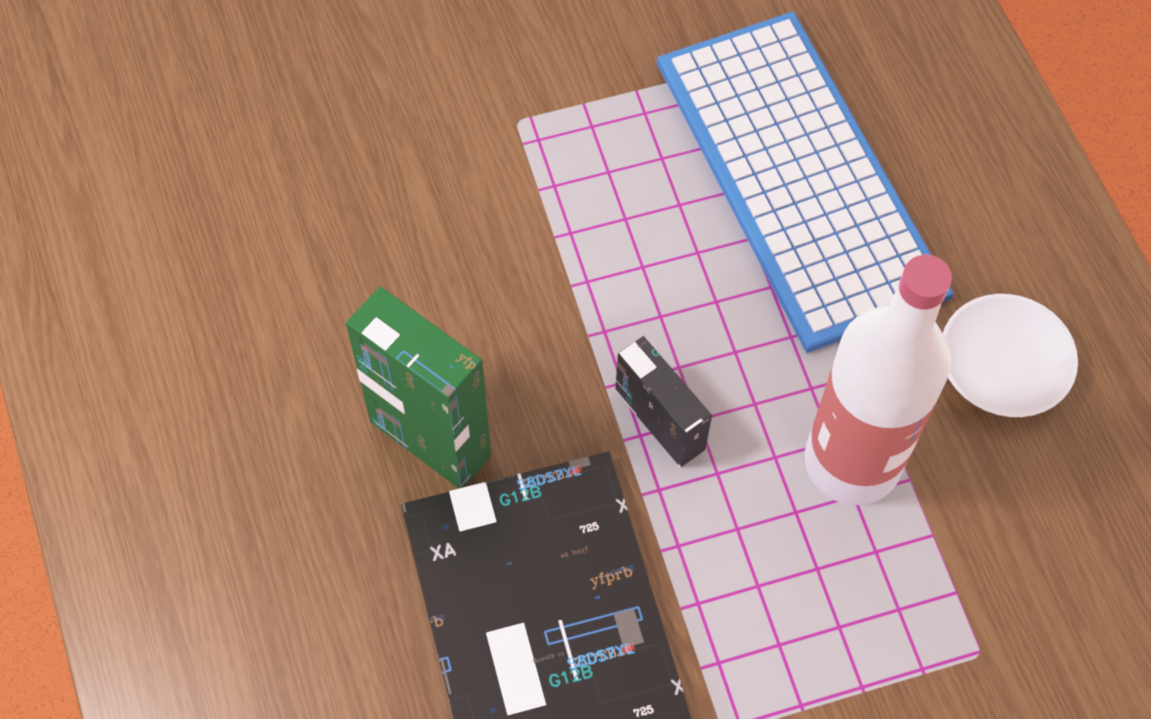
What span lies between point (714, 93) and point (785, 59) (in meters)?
0.073

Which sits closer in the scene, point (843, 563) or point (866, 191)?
point (843, 563)

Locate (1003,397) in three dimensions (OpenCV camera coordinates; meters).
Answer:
(0.338, 0.030, 1.365)

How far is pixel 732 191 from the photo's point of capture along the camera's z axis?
4.702 ft

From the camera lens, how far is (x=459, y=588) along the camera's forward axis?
1282 mm

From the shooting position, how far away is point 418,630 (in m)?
1.285

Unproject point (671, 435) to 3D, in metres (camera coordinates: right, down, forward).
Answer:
(0.073, 0.058, 1.313)

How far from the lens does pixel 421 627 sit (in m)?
1.286

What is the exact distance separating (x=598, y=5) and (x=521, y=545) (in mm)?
513

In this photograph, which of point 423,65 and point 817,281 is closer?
point 817,281

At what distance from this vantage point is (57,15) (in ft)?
4.993

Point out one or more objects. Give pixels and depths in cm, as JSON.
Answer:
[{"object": "bottle", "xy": [881, 389], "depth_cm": 115.5}, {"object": "keyboard", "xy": [796, 173], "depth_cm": 143.8}]

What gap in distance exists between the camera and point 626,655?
49.65 inches

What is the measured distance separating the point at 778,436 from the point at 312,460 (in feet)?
1.191

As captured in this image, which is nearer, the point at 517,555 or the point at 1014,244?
the point at 517,555

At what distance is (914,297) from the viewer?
1073 millimetres

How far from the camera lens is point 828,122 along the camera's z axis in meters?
1.459

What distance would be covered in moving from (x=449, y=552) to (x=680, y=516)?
17.9 centimetres
